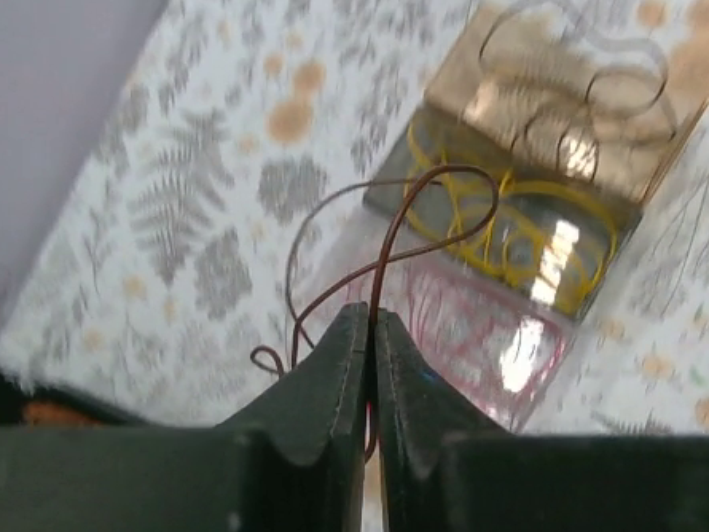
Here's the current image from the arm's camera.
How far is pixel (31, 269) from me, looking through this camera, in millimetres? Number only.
577
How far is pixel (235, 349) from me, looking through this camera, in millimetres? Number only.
495
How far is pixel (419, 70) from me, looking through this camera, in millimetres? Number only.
495
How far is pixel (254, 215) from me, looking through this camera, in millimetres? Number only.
515
